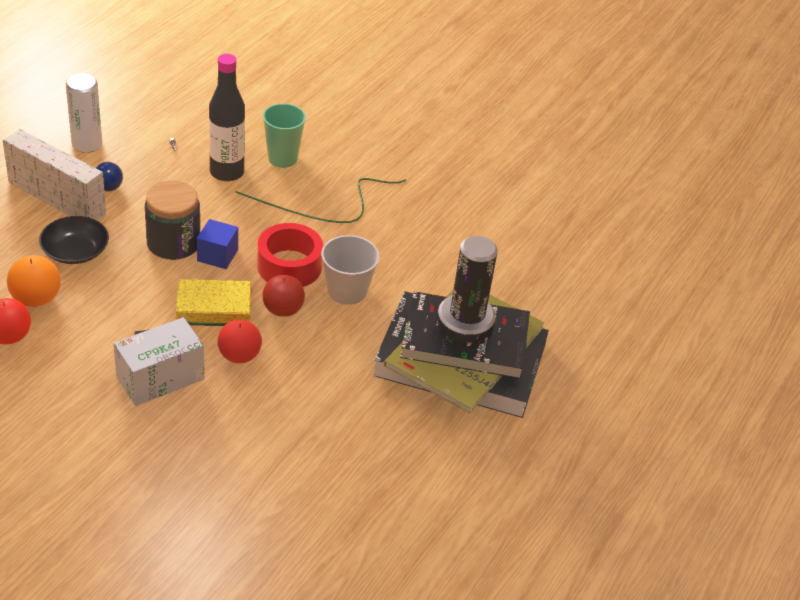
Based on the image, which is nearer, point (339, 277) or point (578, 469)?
point (578, 469)

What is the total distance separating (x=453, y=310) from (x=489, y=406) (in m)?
0.16

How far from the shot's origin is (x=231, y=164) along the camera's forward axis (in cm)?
229.1

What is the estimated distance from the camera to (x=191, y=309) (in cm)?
204.5

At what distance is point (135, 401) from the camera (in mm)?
1930

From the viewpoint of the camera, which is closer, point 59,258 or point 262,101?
point 59,258

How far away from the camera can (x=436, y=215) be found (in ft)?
7.55

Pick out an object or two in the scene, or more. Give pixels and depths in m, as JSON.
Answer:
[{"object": "box", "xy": [159, 361], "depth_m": 1.905}, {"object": "bottle", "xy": [227, 124], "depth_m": 2.230}]

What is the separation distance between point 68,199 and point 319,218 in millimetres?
411

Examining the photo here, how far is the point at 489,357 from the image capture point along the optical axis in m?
1.98

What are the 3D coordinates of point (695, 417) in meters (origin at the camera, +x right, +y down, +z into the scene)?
(0.443, 0.176, 2.020)

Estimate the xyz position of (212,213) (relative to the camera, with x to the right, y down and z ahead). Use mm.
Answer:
(-314, -145, 2252)

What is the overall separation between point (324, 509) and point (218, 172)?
718 mm

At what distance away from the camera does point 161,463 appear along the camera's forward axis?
186.9 cm

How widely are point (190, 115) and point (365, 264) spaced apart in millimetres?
521

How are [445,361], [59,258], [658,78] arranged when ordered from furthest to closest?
[658,78]
[59,258]
[445,361]

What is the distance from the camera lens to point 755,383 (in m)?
2.08

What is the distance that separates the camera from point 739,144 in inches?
99.39
